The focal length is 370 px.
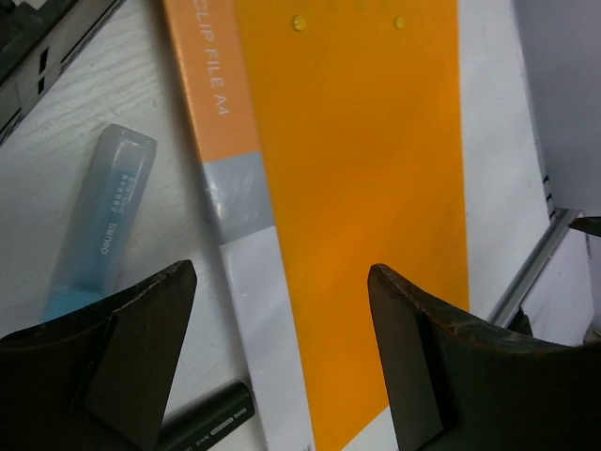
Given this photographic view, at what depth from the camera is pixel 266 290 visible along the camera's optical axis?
0.22m

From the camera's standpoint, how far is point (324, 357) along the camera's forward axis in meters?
0.26

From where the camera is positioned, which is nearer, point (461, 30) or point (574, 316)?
point (461, 30)

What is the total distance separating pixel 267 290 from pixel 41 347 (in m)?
0.16

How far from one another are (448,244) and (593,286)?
1.409 feet

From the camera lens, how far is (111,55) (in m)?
0.16

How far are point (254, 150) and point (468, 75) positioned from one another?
232mm

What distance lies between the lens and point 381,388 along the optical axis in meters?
0.30

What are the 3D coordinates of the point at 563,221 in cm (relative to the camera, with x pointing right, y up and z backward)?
(37.8, 1.1, -51.0)

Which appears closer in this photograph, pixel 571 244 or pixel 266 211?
pixel 266 211

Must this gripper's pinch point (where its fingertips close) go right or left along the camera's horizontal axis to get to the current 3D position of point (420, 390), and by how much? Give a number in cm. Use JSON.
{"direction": "right", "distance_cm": 3.6}

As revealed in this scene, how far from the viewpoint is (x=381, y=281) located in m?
0.13

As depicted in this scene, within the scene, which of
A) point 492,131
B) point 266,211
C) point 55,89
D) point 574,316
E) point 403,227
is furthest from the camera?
point 574,316

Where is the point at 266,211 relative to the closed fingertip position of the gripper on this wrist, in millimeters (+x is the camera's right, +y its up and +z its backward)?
(-10, 26, -57)

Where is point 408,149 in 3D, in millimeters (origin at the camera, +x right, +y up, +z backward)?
(89, 61, -282)

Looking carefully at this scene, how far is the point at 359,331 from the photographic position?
0.28 meters

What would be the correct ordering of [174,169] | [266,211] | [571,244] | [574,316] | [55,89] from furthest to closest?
[574,316]
[571,244]
[266,211]
[174,169]
[55,89]

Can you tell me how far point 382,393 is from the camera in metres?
0.30

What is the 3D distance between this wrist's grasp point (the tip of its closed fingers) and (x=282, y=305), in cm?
8.2

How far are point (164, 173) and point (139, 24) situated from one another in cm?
6.8

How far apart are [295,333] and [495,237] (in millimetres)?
267

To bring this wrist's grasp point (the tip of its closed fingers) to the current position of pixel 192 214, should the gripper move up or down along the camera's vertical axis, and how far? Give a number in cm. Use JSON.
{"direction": "up", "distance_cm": 2.4}

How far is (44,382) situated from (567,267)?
2.053ft

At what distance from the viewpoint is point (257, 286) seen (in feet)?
0.69

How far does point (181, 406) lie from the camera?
0.670 ft

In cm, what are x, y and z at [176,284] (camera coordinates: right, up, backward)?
(-4.1, -1.9, -13.0)

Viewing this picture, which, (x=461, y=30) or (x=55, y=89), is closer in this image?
(x=55, y=89)
